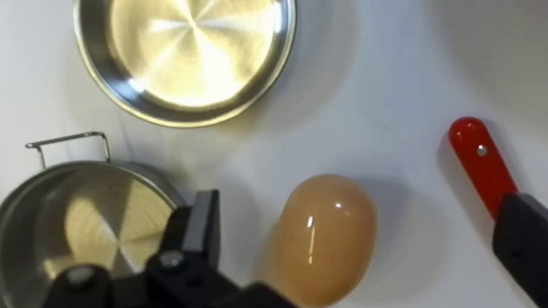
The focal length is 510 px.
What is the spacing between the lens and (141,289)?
112 millimetres

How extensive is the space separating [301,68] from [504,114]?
103 mm

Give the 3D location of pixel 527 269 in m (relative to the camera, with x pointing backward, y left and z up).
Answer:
(-0.145, -0.072, -0.033)

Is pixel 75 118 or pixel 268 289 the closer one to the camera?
pixel 268 289

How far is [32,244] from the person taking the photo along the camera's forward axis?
263mm

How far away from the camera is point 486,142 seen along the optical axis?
0.772 ft

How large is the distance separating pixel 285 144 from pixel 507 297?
0.462 ft

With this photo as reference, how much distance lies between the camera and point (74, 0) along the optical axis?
9.13 inches

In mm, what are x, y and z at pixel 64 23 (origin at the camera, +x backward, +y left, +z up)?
(-258, 108, 67)

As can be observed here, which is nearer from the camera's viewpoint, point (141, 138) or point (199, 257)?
point (199, 257)

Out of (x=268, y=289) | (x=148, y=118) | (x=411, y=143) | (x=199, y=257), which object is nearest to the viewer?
(x=268, y=289)

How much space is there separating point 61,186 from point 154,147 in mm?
52

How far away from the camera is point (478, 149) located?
9.34 inches

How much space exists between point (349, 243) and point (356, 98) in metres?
0.073

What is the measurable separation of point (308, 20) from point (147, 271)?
6.76 inches

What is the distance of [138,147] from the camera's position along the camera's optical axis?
266 mm

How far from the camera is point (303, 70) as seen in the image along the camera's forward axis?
25.4 cm

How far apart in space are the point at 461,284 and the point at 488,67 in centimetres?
11.2

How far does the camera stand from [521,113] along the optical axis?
0.253 m

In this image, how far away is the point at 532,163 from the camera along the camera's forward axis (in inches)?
10.08

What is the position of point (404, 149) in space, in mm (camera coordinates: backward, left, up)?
(-258, -66, 2)

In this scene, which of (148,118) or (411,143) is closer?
(148,118)

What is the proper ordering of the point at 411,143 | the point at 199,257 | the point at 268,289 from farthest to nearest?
the point at 411,143
the point at 199,257
the point at 268,289
